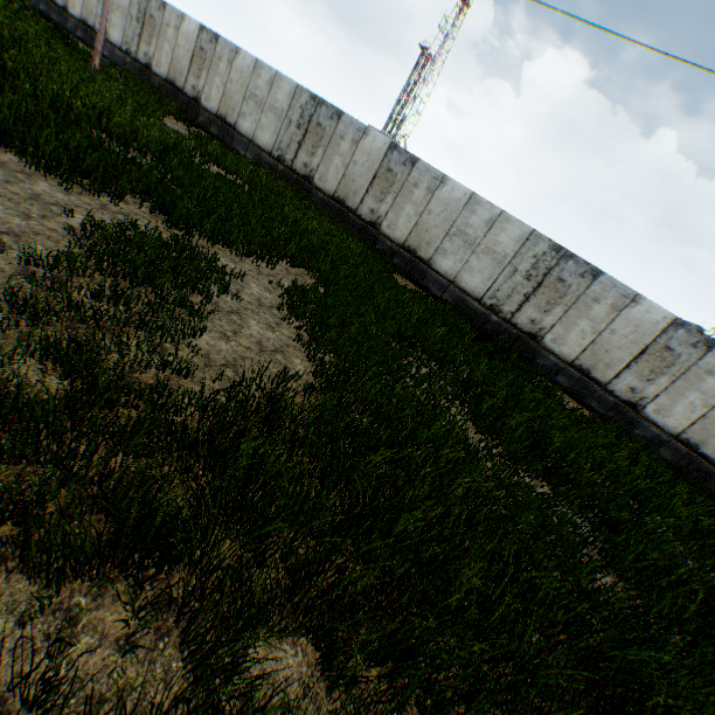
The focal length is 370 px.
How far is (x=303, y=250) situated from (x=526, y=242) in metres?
7.71

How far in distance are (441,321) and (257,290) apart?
5959mm

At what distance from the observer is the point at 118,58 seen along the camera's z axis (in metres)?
19.0

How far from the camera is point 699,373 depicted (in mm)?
11311

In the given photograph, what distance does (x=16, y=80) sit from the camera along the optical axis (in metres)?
8.72

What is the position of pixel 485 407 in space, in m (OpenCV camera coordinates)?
(2.45, 0.95, 7.19)

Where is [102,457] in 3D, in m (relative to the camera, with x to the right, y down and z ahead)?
(-2.00, 0.78, 2.91)

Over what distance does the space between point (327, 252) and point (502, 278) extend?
260 inches

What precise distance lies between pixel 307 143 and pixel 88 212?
1158cm

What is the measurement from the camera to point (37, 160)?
242 inches

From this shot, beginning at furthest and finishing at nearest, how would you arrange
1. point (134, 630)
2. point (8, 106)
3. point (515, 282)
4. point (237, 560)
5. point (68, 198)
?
1. point (515, 282)
2. point (8, 106)
3. point (68, 198)
4. point (237, 560)
5. point (134, 630)

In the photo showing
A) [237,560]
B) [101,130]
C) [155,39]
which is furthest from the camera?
[155,39]

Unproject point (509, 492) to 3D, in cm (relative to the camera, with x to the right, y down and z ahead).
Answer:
(229, 203, 567)

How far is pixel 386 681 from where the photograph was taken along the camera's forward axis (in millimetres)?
2672

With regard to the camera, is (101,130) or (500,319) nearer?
(101,130)

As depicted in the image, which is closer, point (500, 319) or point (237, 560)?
point (237, 560)

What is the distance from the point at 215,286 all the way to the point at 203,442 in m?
3.69

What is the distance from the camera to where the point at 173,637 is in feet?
7.78

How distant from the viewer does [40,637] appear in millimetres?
2069

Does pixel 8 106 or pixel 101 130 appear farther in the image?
pixel 101 130

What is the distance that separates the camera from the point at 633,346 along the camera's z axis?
11888mm

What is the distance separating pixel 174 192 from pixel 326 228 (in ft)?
18.9

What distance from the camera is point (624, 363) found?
39.7ft
